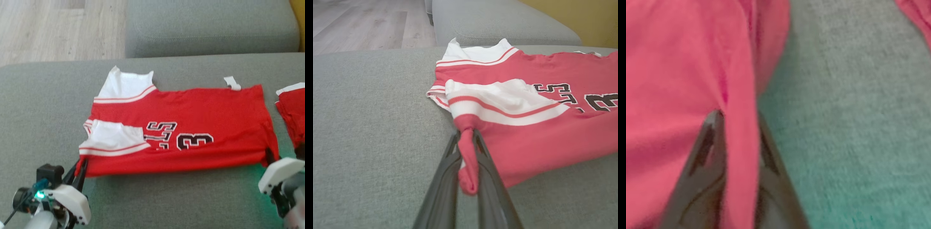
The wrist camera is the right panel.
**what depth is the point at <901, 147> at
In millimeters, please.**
118

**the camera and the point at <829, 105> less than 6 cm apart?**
No.

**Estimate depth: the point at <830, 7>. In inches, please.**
5.7

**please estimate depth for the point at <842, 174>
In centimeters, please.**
11.6

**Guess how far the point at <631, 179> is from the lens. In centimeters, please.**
10.9

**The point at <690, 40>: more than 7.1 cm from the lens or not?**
Yes.

